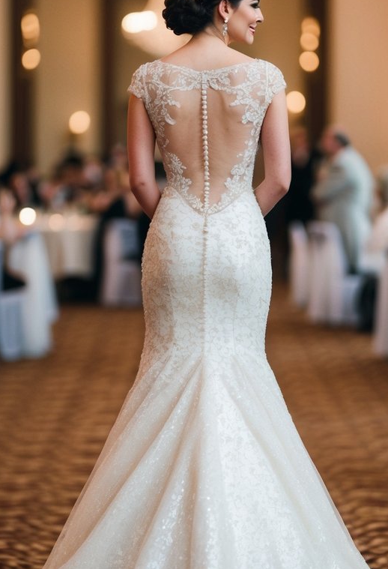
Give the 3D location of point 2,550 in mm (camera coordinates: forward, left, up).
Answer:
(3929, 616, -856)

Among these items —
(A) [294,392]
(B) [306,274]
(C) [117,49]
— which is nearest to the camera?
(A) [294,392]

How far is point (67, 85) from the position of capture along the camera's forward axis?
19369 millimetres

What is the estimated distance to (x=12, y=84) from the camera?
1383cm

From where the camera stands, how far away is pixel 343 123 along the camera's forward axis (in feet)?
45.1

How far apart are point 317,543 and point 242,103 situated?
112 centimetres

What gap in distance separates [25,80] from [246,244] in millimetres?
11100

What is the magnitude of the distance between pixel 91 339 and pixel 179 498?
6.90 m

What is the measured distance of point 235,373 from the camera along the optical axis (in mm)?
3159

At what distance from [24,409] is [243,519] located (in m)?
3.84

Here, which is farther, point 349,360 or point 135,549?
point 349,360

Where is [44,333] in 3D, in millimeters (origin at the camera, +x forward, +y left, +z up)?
(8941, 1103, -359)

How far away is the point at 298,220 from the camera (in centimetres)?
1464

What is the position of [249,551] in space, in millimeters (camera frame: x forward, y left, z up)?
(2935, -133, -643)

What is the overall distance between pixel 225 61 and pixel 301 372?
5011 millimetres

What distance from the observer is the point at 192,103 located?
3.09 metres

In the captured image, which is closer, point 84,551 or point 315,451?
point 84,551

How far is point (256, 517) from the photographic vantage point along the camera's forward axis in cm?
299

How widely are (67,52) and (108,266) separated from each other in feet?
25.6

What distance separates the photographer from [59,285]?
13.4 meters

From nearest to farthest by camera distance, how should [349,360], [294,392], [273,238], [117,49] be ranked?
[294,392], [349,360], [273,238], [117,49]

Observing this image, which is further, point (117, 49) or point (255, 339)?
point (117, 49)

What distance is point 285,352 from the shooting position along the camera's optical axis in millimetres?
8819
